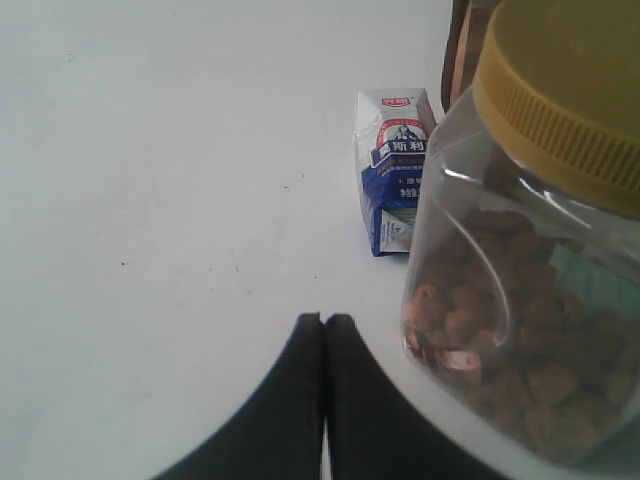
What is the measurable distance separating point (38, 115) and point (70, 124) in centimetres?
3.2

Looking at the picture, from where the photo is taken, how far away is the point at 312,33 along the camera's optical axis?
46.5 cm

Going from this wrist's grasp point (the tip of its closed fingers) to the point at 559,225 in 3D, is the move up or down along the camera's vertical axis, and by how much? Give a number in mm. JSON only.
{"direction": "up", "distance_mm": 30}

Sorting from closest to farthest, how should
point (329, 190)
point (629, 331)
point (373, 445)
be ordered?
point (373, 445) → point (629, 331) → point (329, 190)

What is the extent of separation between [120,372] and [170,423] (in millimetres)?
38

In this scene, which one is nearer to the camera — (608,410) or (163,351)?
(608,410)

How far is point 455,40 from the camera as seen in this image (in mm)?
287

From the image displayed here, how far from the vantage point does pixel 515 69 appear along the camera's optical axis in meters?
0.112

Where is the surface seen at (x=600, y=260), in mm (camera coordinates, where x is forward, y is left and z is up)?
(125, -71, -11)

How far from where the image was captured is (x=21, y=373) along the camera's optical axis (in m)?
0.235

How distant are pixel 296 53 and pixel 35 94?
219 millimetres

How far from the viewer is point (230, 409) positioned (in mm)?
219

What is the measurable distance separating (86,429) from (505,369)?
0.175 m

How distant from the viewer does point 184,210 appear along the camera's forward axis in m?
0.308

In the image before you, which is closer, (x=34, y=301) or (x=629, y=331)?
(x=629, y=331)

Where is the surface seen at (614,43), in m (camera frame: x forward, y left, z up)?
(0.118, -0.070, 0.041)

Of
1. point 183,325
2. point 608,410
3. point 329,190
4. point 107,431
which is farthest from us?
point 329,190

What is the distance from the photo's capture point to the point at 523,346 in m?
0.160

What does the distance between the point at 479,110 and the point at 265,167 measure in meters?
0.223

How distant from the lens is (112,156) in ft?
1.140

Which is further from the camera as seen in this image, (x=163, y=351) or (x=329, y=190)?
(x=329, y=190)

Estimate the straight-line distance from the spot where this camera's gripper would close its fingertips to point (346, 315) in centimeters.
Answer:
13.2

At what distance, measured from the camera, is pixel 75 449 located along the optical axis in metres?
0.210

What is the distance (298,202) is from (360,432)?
0.244m

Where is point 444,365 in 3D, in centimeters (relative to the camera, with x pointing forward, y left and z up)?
(20.8, -5.3, -6.2)

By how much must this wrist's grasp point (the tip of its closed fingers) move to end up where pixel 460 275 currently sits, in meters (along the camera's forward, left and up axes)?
(0.044, -0.045, 0.013)

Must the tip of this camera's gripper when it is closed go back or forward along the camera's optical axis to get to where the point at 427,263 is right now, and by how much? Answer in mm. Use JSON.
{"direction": "forward", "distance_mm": 56}
